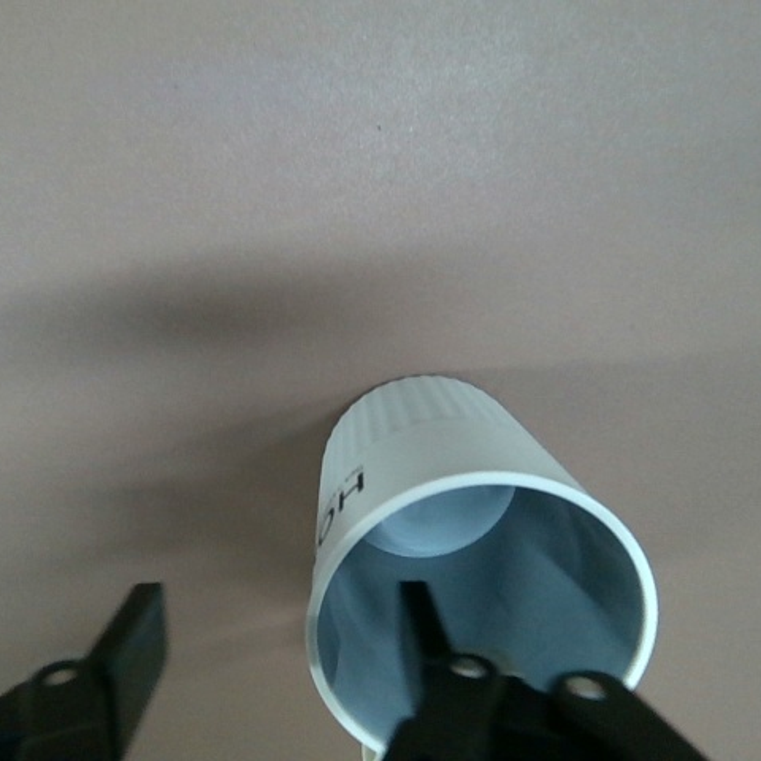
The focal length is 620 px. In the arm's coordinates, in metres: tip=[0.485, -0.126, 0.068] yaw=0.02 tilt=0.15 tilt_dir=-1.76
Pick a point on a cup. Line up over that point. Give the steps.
Cup: at (447, 436)
Where the gripper would land: (298, 488)
Gap right in the image ≈ 0.044 m
Gap up in the image ≈ 0.044 m
Image right, in the arm's axes = (cos(yaw), sin(yaw)) = (cos(0.02), sin(0.02)) = (1.000, 0.020)
Image up, in the arm's axes = (-sin(yaw), cos(yaw)) = (-0.020, 1.000)
Move = gap right * image right + gap up * image up = 0.044 * (1.000, 0.020) + 0.044 * (-0.020, 1.000) = (0.043, 0.045) m
Target = tip + move = (0.485, -0.126) + (0.043, 0.045) = (0.528, -0.081) m
Length of the move = sqrt(0.043^2 + 0.045^2) = 0.062 m
Lined up already (within 0.02 m)? 0.062 >= 0.02, so no
